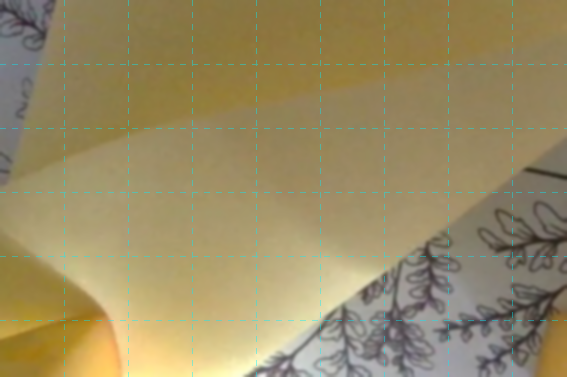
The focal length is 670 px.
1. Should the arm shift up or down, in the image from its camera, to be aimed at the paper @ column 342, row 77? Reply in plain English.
Move up in the image.
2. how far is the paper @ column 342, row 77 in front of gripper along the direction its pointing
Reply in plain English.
It's 1.2 centimeters.
